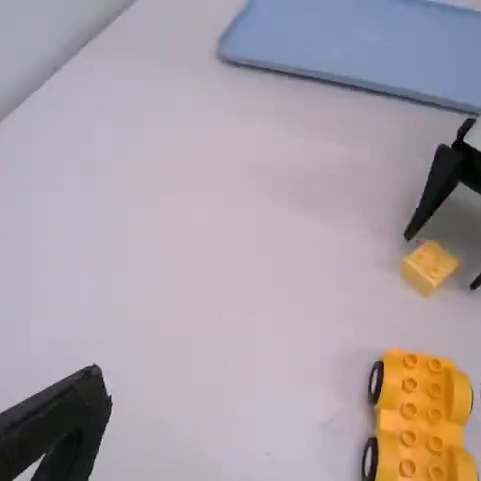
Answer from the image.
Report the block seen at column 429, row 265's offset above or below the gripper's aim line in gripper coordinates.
Down by 7.8 cm
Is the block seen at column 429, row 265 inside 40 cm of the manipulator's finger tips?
Yes
